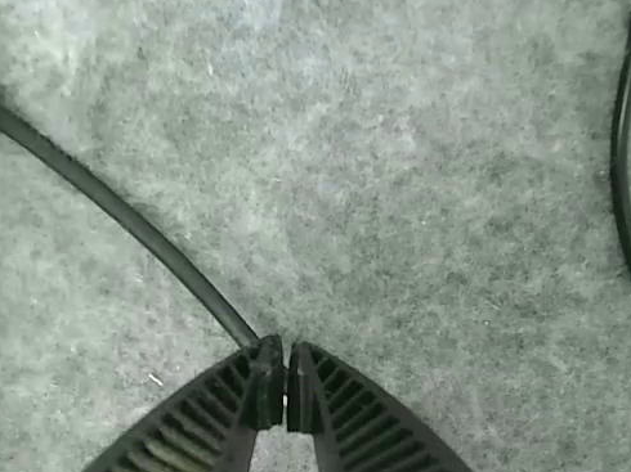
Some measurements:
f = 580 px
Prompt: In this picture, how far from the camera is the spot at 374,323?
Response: 15.2 centimetres

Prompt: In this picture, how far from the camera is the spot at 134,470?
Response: 9.1 centimetres

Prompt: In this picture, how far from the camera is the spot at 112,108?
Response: 14.9 centimetres

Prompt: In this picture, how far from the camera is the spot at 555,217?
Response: 15.2 centimetres

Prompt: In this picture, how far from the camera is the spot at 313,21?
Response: 14.9 centimetres

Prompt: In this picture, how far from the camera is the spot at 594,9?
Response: 15.0 centimetres

